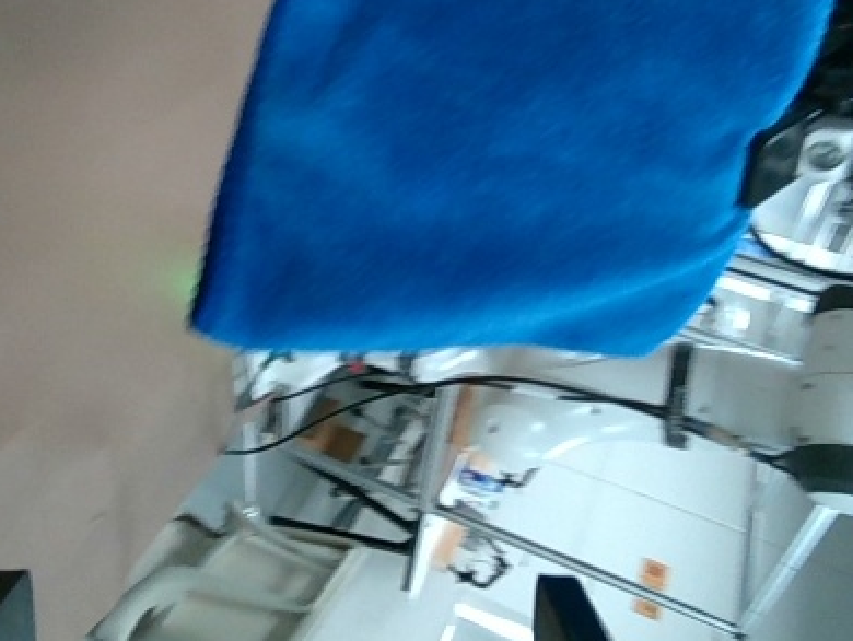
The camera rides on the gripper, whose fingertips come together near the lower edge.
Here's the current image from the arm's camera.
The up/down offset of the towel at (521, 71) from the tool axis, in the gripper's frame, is 11 cm up.
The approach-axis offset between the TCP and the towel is 4 cm.
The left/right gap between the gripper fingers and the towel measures 5 cm right.
